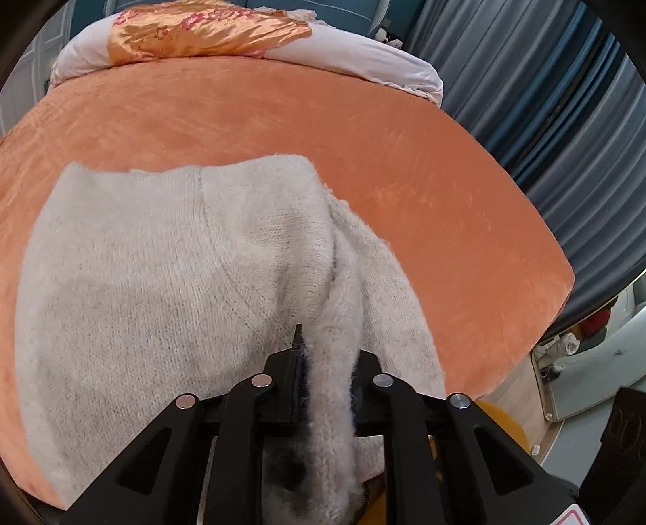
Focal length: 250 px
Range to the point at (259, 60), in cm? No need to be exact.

approximately 57 centimeters

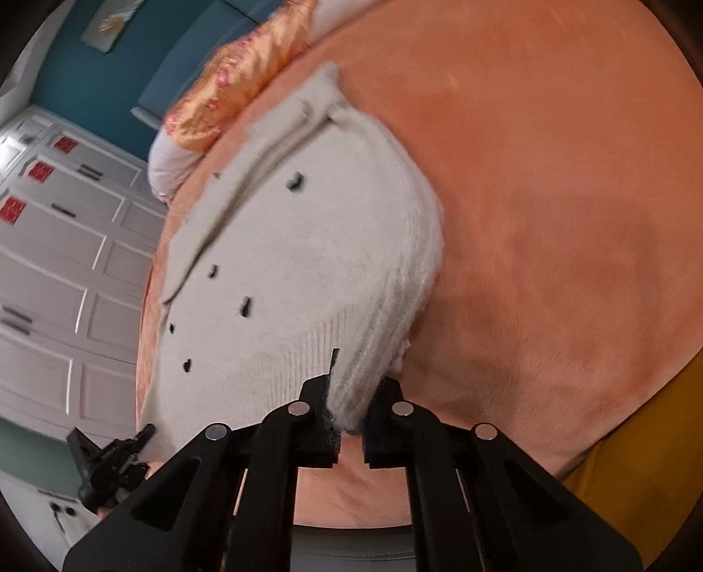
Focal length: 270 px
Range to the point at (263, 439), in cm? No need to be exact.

approximately 6 centimeters

